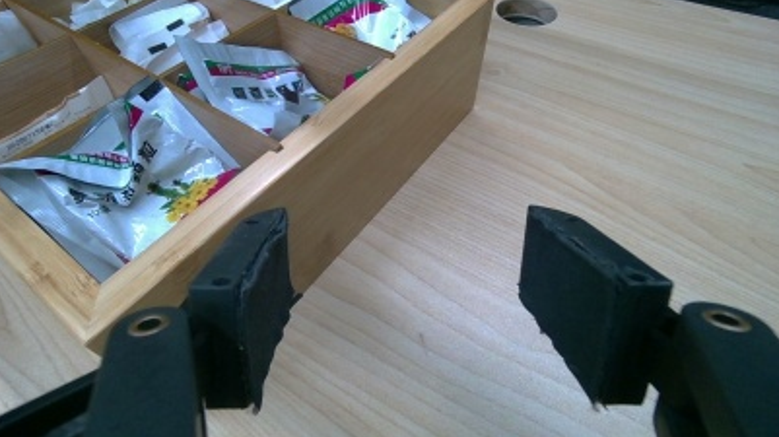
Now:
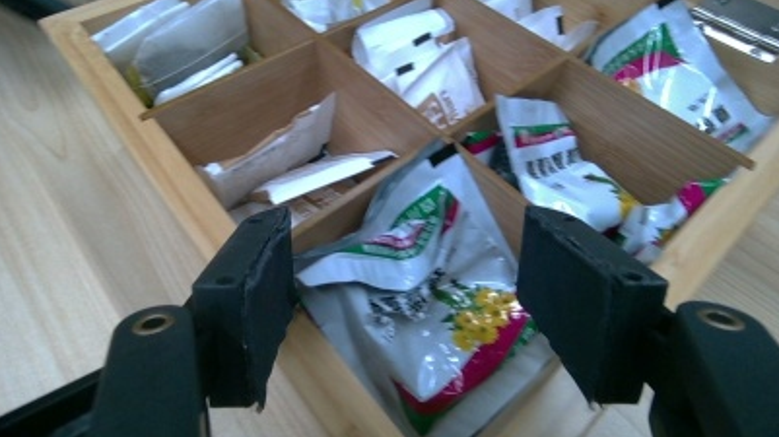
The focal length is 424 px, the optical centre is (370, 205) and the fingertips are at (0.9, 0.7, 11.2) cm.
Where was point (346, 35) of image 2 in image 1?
[104, 30]
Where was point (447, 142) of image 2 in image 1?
[154, 80]
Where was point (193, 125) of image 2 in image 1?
out of view
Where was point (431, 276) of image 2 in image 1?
[135, 172]
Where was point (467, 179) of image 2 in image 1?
[176, 105]
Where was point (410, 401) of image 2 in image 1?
[120, 260]
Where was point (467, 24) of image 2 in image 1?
[217, 9]
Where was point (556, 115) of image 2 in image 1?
[283, 59]
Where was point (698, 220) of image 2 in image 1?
[341, 96]
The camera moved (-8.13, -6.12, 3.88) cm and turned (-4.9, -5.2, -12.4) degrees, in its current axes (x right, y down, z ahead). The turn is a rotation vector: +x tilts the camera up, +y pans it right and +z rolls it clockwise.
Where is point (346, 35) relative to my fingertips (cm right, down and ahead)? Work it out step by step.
In image 1: (104, 30)
Lens distortion: small
Corrected for the turn = (104, 30) rotated by (4.9, 5.2, 12.4) degrees = (191, -54)
Parallax in x = 191 − 346 = -155 px
Pixels from centre = 191 − 370 = -179 px
Depth = (focal length × move right − pixels from centre × move ahead) ÷ parallax = (424 × (-8.13) − (-179) × 3.88) ÷ (-155) = (-3447.12 − (-694.52)) ÷ (-155) = -2752.6 ÷ (-155) = 17.8 cm
Right of the camera = (x − centre x) × depth ÷ focal length = (346 − 370) × 17.8 ÷ 424 = -1.0 cm
Down from the camera = (y − centre y) × depth ÷ focal length = (35 − 205) × 17.8 ÷ 424 = -7.1 cm
From the fingertips = (right, down, depth) − fingertips = (-1.0, -7.1, 17.8) − (0.9, 0.7, 11.2) = (-1.9, -7.8, 6.6) cm
Would the fingertips close on that exact spot? no
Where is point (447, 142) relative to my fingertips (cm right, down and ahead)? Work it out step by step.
In image 1: (154, 80)
Lens distortion: small
Corrected for the turn = (154, 80) rotated by (4.9, 5.2, 12.4) degrees = (229, 6)
Parallax in x = 229 − 447 = -218 px
Pixels from centre = 229 − 370 = -141 px
Depth = (focal length × move right − pixels from centre × move ahead) ÷ parallax = (424 × (-8.13) − (-141) × 3.88) ÷ (-218) = (-3447.12 − (-547.08)) ÷ (-218) = -2900.04 ÷ (-218) = 13.3 cm
Right of the camera = (x − centre x) × depth ÷ focal length = (447 − 370) × 13.3 ÷ 424 = 2.4 cm
Down from the camera = (y − centre y) × depth ÷ focal length = (142 − 205) × 13.3 ÷ 424 = -2.0 cm
From the fingertips = (right, down, depth) − fingertips = (2.4, -2.0, 13.3) − (0.9, 0.7, 11.2) = (1.5, -2.7, 2.1) cm
Would the fingertips close on that exact spot? no
